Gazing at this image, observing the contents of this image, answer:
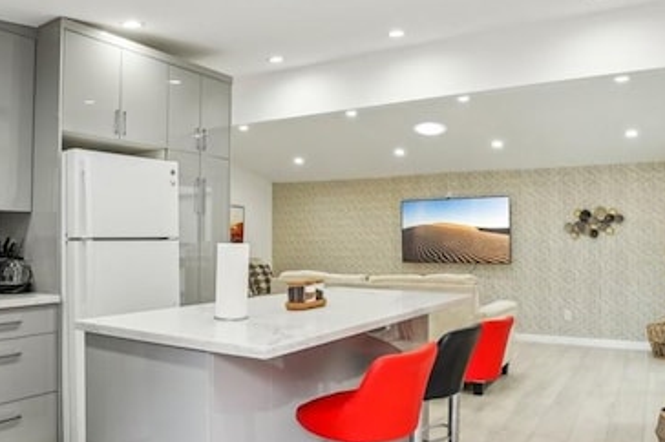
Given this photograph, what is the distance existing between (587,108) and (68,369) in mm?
4578

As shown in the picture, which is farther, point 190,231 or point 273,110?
point 273,110

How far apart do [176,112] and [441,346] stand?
2.62m

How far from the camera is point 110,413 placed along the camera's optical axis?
222 cm

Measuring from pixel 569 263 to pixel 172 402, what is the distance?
242 inches

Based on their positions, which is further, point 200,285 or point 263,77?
point 263,77

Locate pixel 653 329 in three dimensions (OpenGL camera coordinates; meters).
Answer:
(3.30, -1.13, -6.25)

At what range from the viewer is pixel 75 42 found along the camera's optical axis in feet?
11.8

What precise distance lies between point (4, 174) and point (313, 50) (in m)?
2.20

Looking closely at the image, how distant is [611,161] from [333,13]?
174 inches

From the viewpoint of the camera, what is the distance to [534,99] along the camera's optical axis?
17.2 ft

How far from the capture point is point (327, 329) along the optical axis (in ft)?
6.84

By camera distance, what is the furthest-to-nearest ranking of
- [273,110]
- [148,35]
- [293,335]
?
[273,110]
[148,35]
[293,335]

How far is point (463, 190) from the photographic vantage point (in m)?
7.85

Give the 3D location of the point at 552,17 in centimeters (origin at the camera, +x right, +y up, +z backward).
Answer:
(135, 124, -386)

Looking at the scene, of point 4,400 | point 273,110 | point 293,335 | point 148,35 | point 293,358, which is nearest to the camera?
point 293,335

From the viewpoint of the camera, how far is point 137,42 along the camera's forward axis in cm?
410

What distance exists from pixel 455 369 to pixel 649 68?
7.63 ft

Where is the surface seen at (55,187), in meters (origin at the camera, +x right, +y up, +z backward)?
(-1.55, 0.18, -3.45)

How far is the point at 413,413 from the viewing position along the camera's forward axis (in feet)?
6.93

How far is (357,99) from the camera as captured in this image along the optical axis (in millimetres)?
4676

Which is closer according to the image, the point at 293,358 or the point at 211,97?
the point at 293,358

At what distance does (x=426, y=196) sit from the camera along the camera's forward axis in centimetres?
806
